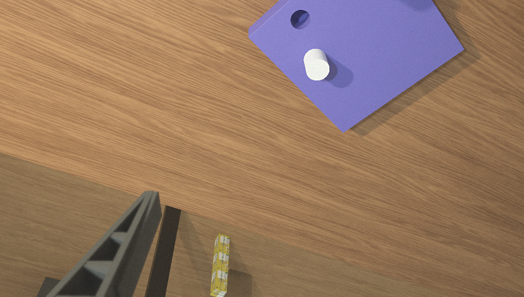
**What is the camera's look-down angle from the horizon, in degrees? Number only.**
53

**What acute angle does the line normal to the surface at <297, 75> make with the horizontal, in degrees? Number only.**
90

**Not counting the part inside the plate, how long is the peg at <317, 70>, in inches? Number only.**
1.3

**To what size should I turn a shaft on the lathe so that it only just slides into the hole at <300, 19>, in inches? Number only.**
1.0

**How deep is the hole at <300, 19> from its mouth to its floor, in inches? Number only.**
1.1

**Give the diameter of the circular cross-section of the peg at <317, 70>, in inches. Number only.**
1.2

